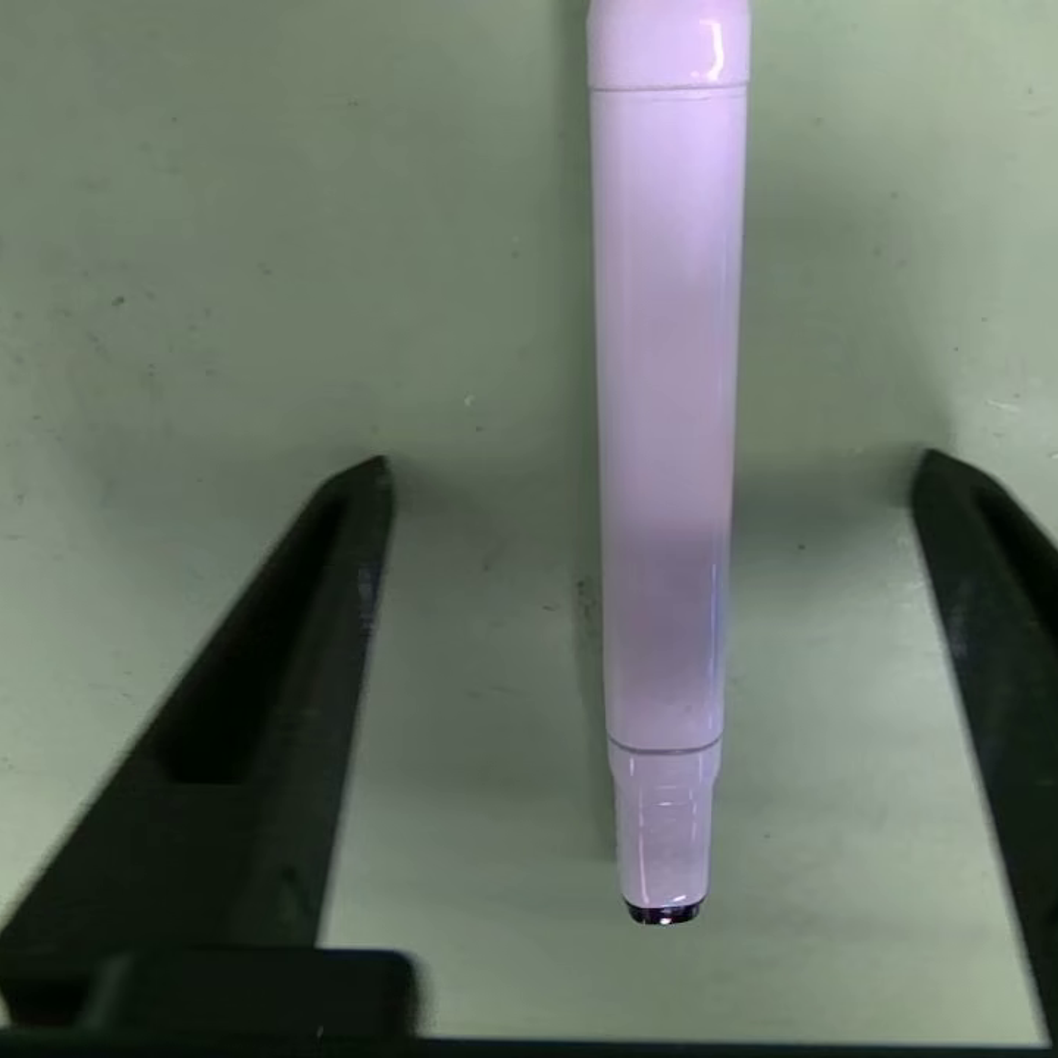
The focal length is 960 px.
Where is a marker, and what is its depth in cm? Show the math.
Pixel: (666, 443)
Endpoints: (600, 462), (733, 462)
Size in the image = 733 - 600 = 133 px
True size ≈ 1.5 cm
Distance from the camera = focal length × true size / size in the image = 960 × 1.5 / 133 = 10.8 cm
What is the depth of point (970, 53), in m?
0.10
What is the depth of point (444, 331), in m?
0.12
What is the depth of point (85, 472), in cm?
12.5
